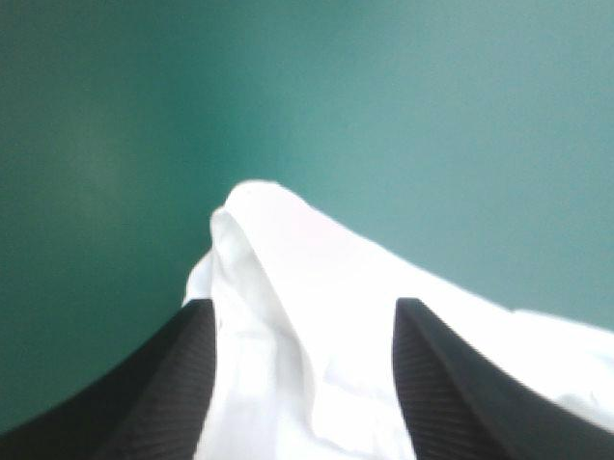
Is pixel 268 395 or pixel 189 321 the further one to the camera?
pixel 268 395

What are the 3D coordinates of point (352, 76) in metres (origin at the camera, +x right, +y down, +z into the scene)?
(0.023, -0.078, 0.240)

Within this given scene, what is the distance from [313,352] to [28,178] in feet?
0.553

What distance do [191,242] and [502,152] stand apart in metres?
0.154

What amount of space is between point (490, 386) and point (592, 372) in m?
0.158

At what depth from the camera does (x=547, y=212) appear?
21.9cm

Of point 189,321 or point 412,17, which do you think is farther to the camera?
point 412,17

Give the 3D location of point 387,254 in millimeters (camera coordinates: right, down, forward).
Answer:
(37, 11, 221)

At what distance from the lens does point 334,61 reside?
243mm

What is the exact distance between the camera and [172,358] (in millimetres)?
88

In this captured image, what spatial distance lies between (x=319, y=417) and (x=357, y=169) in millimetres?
113

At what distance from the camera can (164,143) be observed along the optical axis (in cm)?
24.2

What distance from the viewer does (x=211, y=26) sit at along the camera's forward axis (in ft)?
0.829

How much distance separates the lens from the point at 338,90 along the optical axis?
23.9cm

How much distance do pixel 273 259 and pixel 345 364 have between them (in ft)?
0.181

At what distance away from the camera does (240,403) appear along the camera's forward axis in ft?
0.696

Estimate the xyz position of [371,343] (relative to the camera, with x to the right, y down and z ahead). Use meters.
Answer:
(0.028, 0.050, 0.213)

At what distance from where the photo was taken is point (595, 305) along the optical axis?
21.1 cm

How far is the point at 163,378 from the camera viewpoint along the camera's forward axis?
8.2 centimetres

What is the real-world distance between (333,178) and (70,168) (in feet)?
0.440
